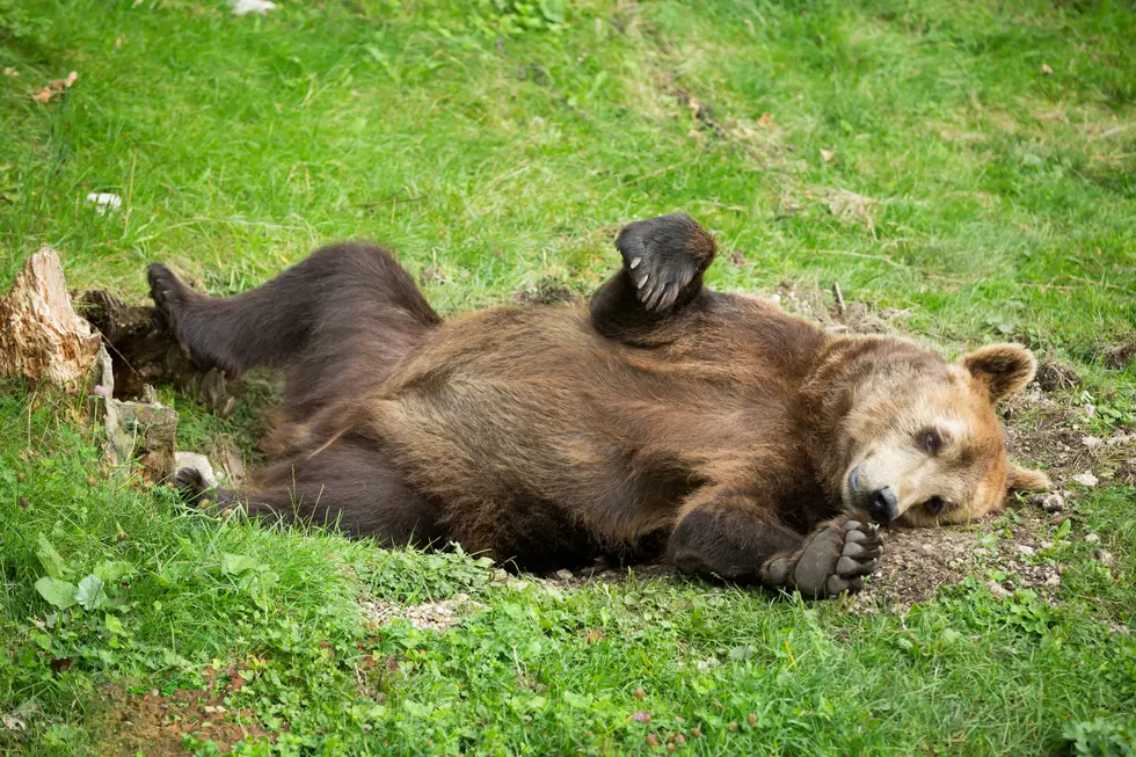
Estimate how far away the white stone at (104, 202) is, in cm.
1362.5
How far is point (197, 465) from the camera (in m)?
11.17
